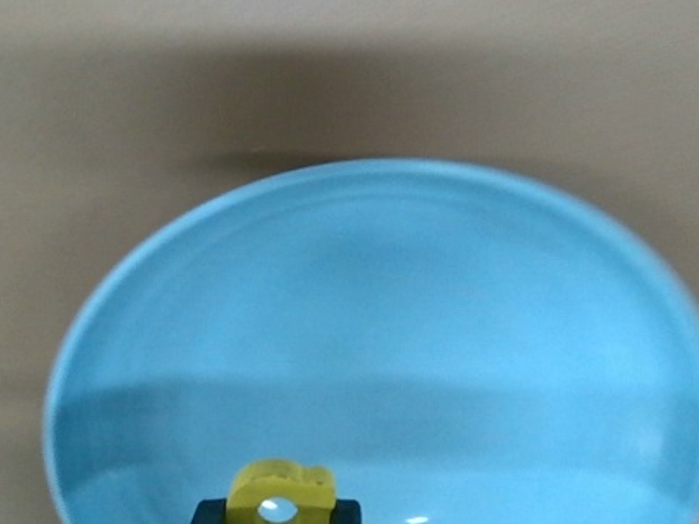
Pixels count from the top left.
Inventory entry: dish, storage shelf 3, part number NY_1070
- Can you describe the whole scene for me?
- A round, shiny blue dish sits on a plain beige-brown surface, with soft shadows falling across both. At the bottom edge, a yellow piece with a hole in it and dark parts on either side pokes into view, probably part of the gripper. The picture is a little blurry.
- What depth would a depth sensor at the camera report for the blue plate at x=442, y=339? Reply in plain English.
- 191 millimetres.
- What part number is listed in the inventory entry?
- The part number listed is NY_1070.
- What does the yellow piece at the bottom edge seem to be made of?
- Probably plastic
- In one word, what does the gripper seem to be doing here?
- Reaching
